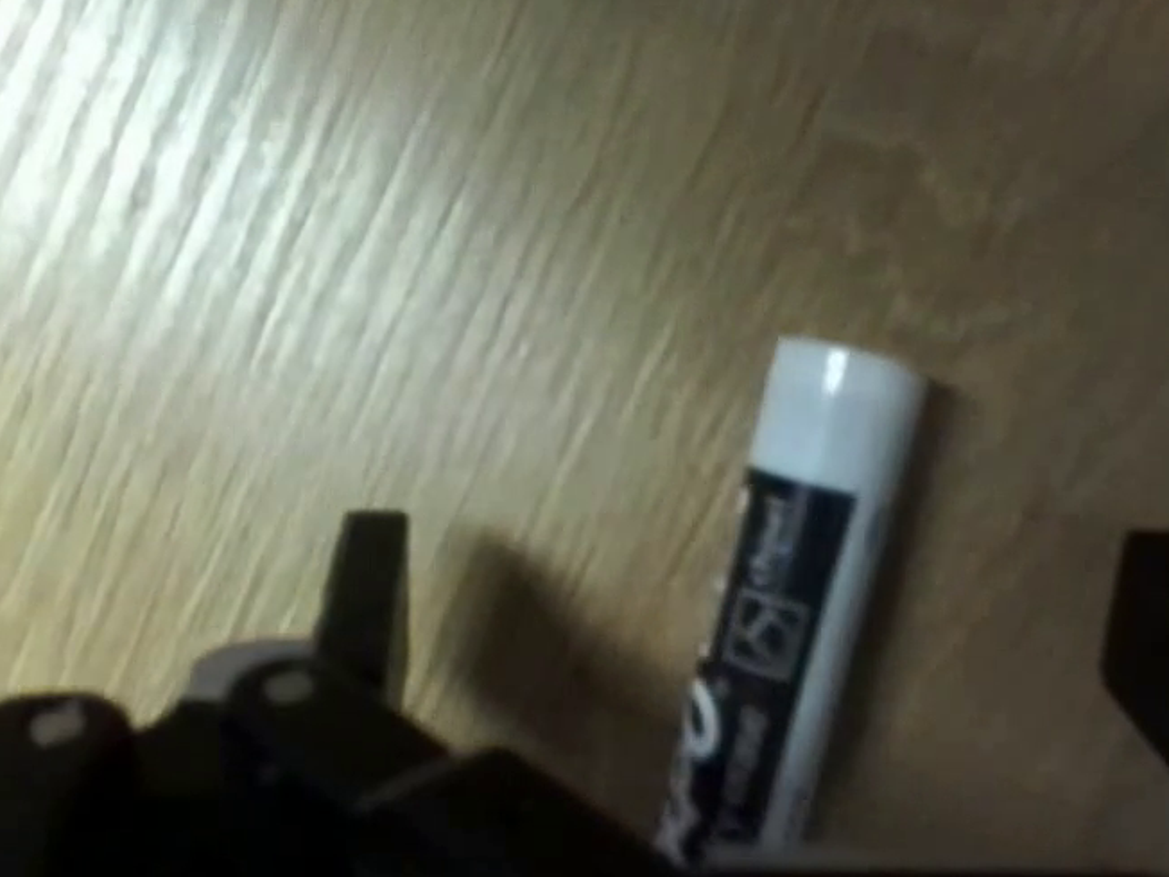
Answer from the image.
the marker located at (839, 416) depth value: 17 centimetres.
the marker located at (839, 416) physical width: 2 centimetres.
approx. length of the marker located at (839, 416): 7 centimetres.
